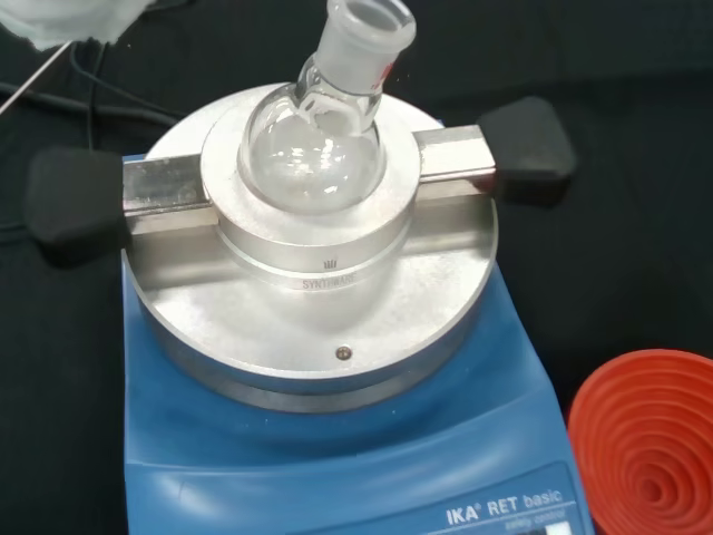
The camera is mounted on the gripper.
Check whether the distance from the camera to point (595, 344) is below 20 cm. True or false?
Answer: False
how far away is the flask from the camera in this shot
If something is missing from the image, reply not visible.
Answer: The flask lies at roughly 22.4 cm from the camera.
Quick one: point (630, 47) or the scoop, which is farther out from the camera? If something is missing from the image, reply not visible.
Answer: not visible
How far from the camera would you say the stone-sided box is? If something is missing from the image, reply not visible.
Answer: not visible
